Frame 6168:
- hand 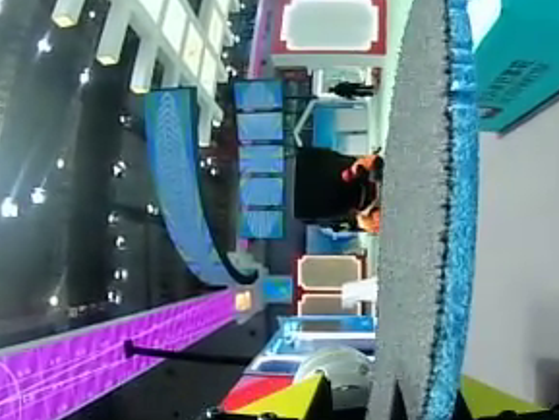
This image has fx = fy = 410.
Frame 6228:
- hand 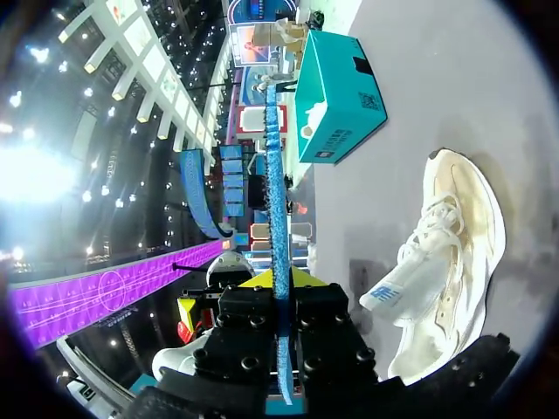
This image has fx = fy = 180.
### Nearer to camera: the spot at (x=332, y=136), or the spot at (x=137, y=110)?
The spot at (x=332, y=136)

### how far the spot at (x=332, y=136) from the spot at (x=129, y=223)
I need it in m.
~6.40 m

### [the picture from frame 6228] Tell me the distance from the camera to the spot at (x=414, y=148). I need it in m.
~0.25 m

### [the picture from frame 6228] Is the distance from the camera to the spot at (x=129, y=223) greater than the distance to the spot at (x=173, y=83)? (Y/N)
N

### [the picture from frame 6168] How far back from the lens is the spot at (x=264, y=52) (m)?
~8.10 m

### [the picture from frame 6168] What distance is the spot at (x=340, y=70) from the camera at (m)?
~7.64 m

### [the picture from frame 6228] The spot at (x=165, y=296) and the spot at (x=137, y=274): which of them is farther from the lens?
The spot at (x=165, y=296)

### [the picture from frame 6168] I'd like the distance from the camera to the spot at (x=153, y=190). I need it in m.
~8.10 m

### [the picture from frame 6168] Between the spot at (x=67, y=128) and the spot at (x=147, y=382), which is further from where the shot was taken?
The spot at (x=147, y=382)

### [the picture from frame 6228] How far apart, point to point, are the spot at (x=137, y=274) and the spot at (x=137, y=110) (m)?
~5.42 m

